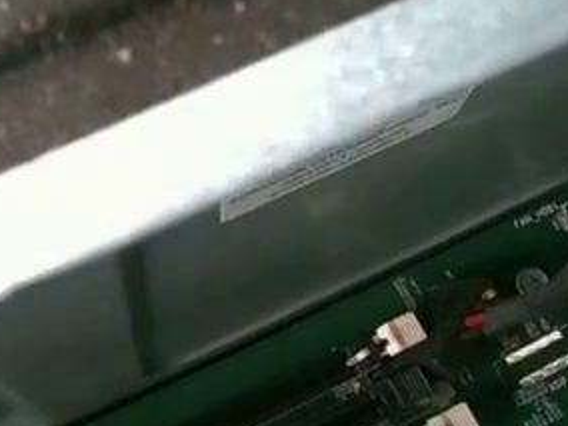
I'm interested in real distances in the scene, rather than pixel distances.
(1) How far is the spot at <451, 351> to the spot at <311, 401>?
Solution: 32 millimeters
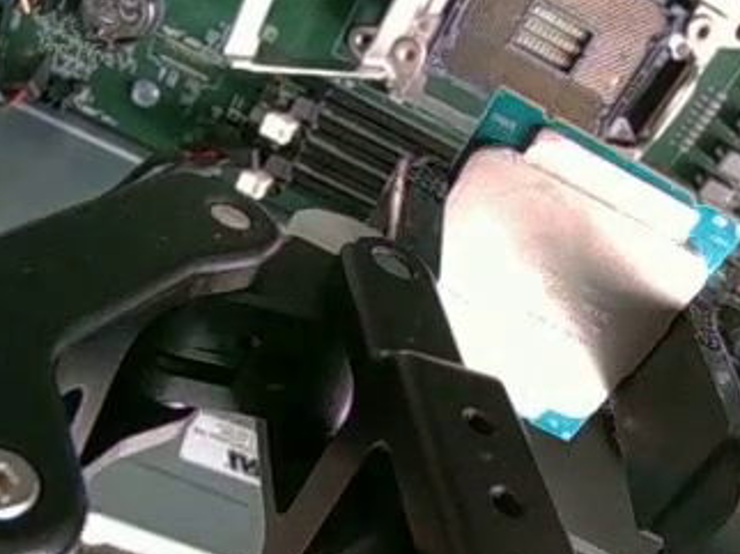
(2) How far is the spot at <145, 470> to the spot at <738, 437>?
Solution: 128 millimeters
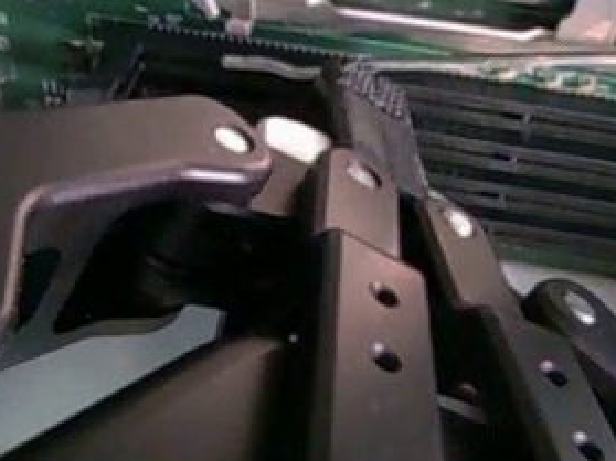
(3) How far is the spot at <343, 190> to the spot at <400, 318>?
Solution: 25 millimeters
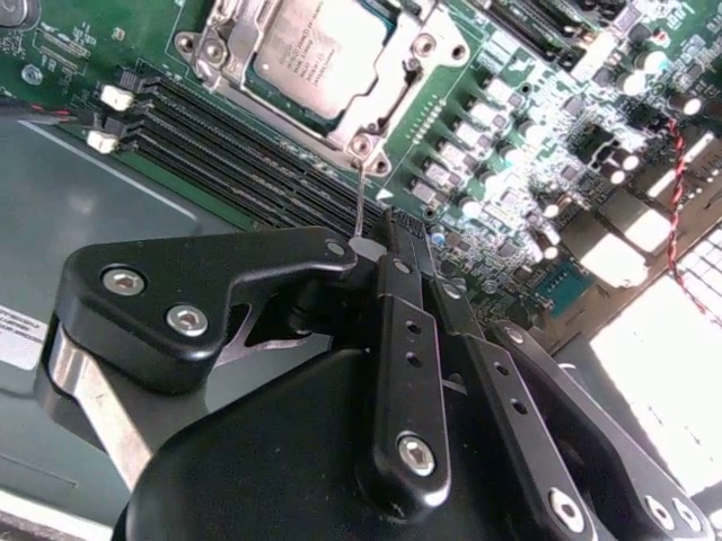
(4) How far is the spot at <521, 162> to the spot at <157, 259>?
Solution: 163 millimeters
